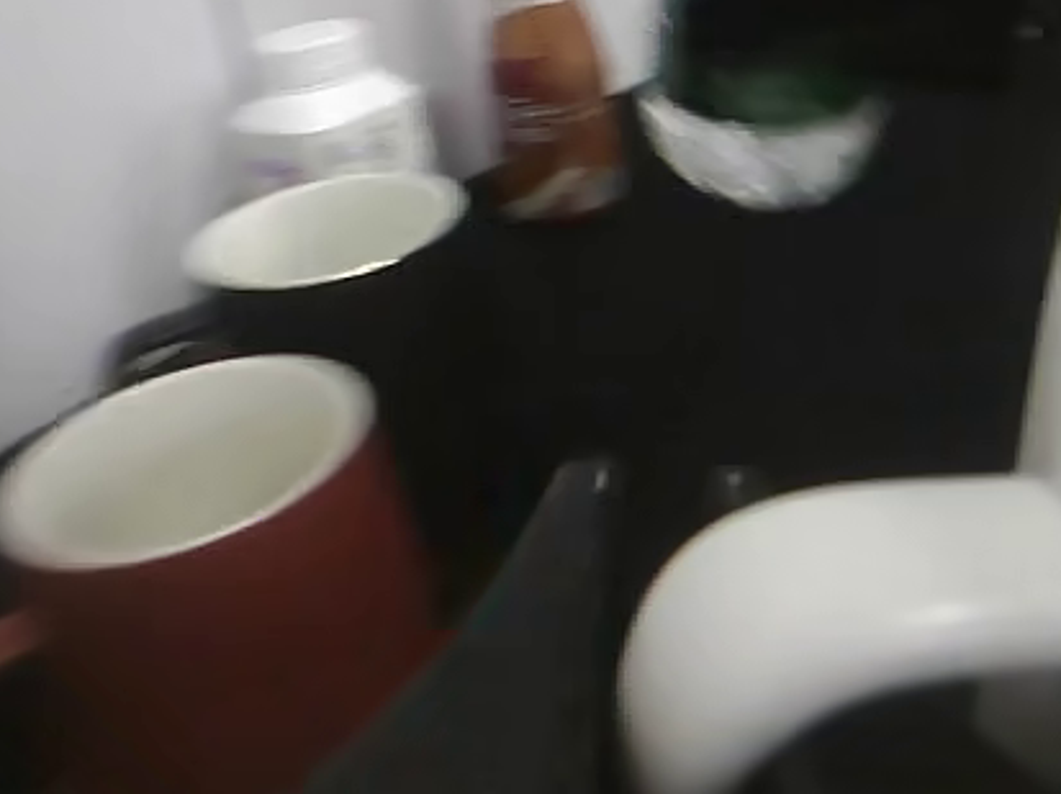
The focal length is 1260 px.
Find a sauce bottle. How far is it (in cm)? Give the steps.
Location: (540, 39)
Endpoints: (492, 45), (594, 38)
Size in pixels = √((594 - 492)² + (45 - 38)²) = 102 px
Real size ≈ 4.8 cm
Distance from the camera = focal length × real size / size in pixels = 1260 × 4.8 / 102 = 59.3 cm
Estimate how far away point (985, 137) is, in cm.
62.5
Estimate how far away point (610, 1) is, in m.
0.793
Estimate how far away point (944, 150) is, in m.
0.619
